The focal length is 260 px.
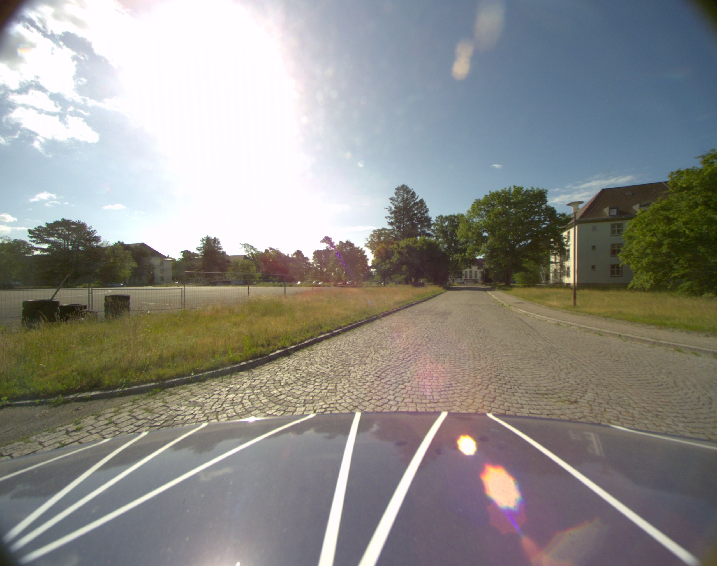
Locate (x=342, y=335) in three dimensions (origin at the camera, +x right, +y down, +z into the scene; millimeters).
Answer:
(-505, 1737, 8362)

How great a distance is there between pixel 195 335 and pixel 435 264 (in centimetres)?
5015

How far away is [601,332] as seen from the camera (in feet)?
27.4

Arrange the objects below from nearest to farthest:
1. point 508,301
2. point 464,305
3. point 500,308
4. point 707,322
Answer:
point 707,322 → point 500,308 → point 464,305 → point 508,301

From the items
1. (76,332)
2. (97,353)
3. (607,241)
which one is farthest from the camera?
(607,241)

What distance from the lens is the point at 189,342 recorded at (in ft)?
20.3

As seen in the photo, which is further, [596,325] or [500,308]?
[500,308]

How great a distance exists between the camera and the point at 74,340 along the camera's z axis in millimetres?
5832

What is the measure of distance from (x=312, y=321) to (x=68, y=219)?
105 m

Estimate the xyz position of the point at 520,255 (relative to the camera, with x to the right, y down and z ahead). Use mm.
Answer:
(30784, -5125, 48392)

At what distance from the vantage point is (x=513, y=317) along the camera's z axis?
40.2ft

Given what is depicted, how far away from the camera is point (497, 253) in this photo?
4318cm

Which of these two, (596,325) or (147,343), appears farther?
(596,325)

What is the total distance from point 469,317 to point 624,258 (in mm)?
14700

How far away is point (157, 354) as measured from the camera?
5.03 meters

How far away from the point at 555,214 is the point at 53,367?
173 feet

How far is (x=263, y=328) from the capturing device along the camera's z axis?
8.11 metres

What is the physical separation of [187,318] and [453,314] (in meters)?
11.9

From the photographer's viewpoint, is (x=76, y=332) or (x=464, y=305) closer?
(x=76, y=332)

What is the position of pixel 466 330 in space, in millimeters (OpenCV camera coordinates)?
(3738, 1635, 8762)

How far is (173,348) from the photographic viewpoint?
5.46 metres

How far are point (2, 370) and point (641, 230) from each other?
2903cm

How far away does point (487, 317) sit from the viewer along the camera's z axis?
12.1 m
